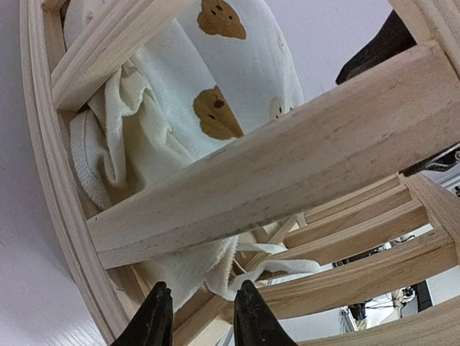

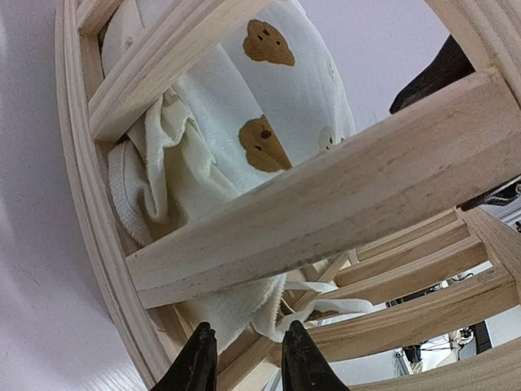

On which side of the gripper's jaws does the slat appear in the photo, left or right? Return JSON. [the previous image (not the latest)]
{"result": "right"}
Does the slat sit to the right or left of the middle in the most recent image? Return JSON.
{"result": "right"}
